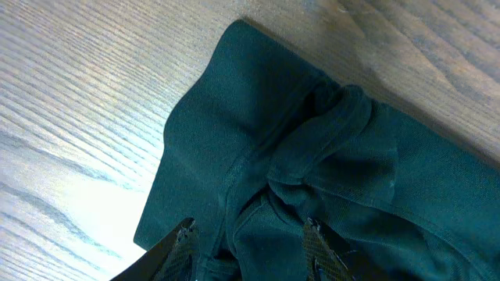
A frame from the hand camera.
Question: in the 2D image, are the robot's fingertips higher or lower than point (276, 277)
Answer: higher

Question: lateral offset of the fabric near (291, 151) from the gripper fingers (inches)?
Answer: right: 1.1

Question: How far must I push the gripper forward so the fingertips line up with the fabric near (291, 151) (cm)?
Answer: 8.2

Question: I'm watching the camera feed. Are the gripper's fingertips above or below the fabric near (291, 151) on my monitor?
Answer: below

